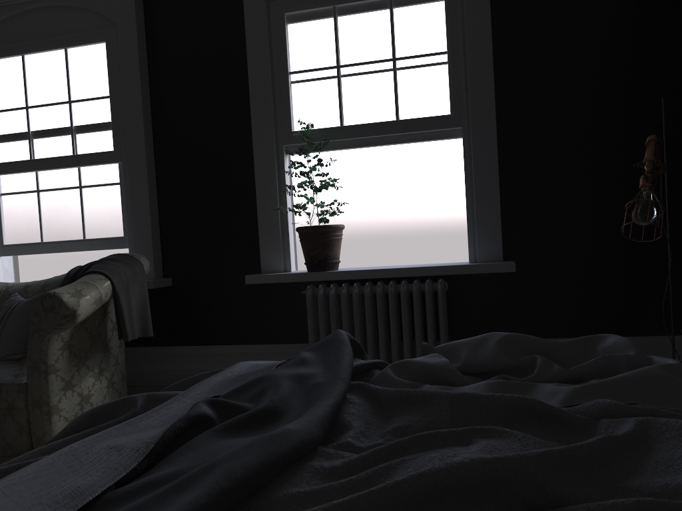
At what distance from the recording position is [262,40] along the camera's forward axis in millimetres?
4551

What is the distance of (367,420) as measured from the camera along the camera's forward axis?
4.77ft

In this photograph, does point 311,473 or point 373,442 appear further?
point 373,442

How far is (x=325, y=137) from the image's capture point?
4.51m

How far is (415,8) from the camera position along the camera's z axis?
4332mm

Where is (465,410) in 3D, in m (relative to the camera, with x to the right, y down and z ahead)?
(0.28, 0.32, 1.33)

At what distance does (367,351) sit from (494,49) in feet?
7.81

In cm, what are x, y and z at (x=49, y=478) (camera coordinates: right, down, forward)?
(-51, 37, 103)

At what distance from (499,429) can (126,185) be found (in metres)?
4.40

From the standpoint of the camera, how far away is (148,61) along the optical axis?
16.2 feet

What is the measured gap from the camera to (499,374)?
1711 mm

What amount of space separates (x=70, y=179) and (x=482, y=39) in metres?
3.58

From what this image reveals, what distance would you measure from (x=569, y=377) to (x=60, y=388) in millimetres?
2953

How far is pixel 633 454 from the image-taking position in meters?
1.07

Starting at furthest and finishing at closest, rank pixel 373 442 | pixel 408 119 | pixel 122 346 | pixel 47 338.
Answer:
1. pixel 408 119
2. pixel 122 346
3. pixel 47 338
4. pixel 373 442

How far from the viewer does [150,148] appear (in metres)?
4.90

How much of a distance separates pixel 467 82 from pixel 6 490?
4.01m

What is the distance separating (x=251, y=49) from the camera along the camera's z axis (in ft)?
15.0

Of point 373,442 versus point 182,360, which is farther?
point 182,360

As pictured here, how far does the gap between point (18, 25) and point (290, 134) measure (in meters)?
2.65

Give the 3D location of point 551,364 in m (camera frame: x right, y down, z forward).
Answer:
(0.56, 0.26, 1.57)

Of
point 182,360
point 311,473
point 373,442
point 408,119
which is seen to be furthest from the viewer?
point 182,360

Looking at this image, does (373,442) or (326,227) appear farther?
(326,227)
